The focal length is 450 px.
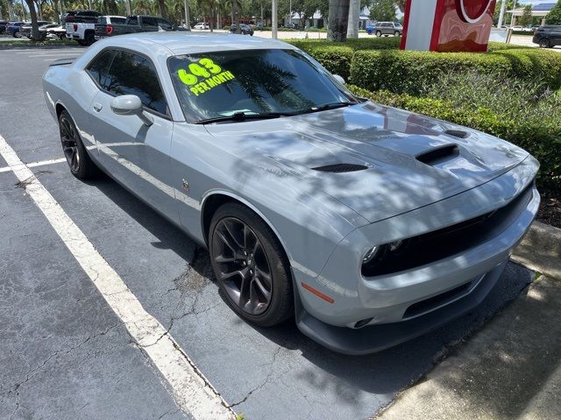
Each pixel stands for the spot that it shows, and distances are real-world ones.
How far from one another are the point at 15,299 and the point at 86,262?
0.56 meters

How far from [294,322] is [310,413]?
677 millimetres

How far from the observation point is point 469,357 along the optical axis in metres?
2.55

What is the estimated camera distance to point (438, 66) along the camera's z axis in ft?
22.5

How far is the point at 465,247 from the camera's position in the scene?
2.29 metres

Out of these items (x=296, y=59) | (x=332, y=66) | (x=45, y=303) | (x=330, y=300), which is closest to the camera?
(x=330, y=300)

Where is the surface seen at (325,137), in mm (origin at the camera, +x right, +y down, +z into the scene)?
(286, -458, 2834)

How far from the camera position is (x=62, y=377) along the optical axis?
2375mm

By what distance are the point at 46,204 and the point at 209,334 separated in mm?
2656

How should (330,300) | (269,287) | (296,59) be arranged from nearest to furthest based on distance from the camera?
(330,300), (269,287), (296,59)

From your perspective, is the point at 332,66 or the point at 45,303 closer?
the point at 45,303

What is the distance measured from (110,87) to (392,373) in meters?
3.27

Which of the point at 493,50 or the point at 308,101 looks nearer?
the point at 308,101

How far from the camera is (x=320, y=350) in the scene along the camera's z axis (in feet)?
8.52

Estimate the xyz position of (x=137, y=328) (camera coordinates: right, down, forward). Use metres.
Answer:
(-0.88, 0.73, 2.74)

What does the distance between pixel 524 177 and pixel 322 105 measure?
154 centimetres

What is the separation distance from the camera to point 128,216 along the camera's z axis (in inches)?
165

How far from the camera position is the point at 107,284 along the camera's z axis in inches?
124

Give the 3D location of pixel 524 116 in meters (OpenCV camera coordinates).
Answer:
(2.52, -0.96, 4.62)

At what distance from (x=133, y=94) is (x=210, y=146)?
1145 millimetres

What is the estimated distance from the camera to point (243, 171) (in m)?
2.48

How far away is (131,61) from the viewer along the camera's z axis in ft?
12.3
